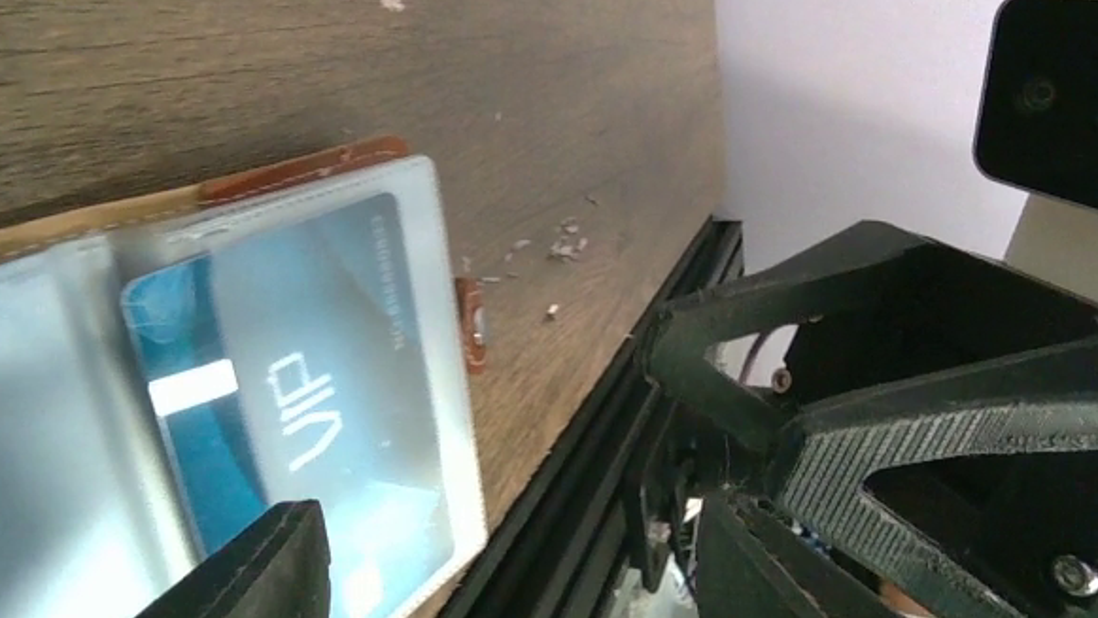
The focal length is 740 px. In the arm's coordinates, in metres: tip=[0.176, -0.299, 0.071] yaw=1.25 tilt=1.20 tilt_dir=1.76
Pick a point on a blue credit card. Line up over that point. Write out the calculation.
Blue credit card: at (276, 341)
Spot straight below the gripper: (214, 501)
Offset right in the image ≈ 0.012 m
Offset up in the image ≈ 0.025 m
Image right, in the arm's axes = (cos(yaw), sin(yaw)) = (cos(1.25), sin(1.25)) = (0.315, 0.949)
Image up, in the arm's axes = (-sin(yaw), cos(yaw)) = (-0.949, 0.315)
Move = offset right × image right + offset up × image up = 0.012 × (0.315, 0.949) + 0.025 × (-0.949, 0.315) = (-0.020, 0.019) m
New position = tip + move = (0.176, -0.299) + (-0.020, 0.019) = (0.156, -0.280) m
Length of the move = √((-0.020)² + 0.019²) = 0.028 m
Lined up already (within 0.02 m)? 0.028 ≥ 0.02, so no
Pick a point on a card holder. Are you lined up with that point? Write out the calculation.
Card holder: at (120, 463)
Spot straight below the gripper: (214, 501)
Offset right in the image ≈ -0.016 m
Offset up in the image ≈ 0.010 m
Image right, in the arm's axes = (cos(yaw), sin(yaw)) = (cos(1.25), sin(1.25)) = (0.315, 0.949)
Image up, in the arm's axes = (-sin(yaw), cos(yaw)) = (-0.949, 0.315)
Move = offset right × image right + offset up × image up = -0.016 × (0.315, 0.949) + 0.010 × (-0.949, 0.315) = (-0.015, -0.012) m
New position = tip + move = (0.176, -0.299) + (-0.015, -0.012) = (0.161, -0.311) m
Length of the move = √((-0.015)² + (-0.012)²) = 0.019 m
Lined up (within 0.02 m)? 0.019 < 0.02, so yes
